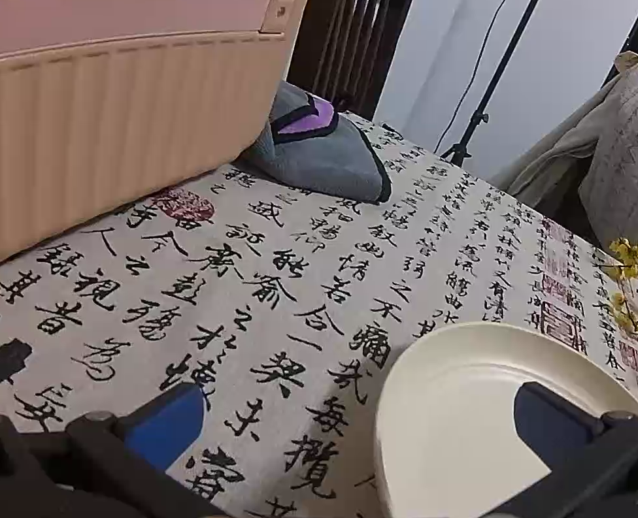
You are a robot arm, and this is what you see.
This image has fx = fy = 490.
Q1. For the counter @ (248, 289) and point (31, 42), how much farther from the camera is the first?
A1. Approximately 4.6 inches.

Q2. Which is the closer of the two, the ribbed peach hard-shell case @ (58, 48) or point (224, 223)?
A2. The ribbed peach hard-shell case @ (58, 48).

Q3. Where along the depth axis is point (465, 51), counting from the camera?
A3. Approximately 62.2 inches.

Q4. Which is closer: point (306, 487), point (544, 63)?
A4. Point (306, 487).

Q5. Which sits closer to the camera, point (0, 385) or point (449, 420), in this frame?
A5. Point (0, 385).

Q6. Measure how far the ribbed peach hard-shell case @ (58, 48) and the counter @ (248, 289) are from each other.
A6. Approximately 6.3 inches.

